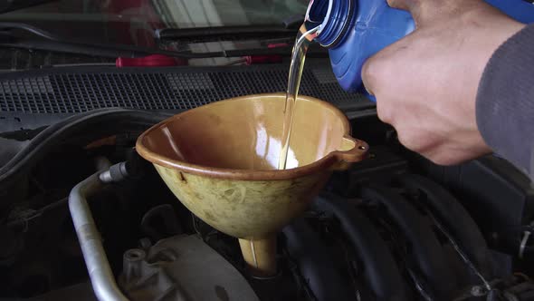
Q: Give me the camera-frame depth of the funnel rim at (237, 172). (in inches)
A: Roughly 21.9 in.
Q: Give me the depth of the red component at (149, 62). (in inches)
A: Roughly 33.4 in.
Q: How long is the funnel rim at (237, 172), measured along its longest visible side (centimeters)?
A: Roughly 16.6 cm.
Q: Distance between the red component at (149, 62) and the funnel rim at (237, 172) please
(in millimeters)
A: Roughly 336 mm.
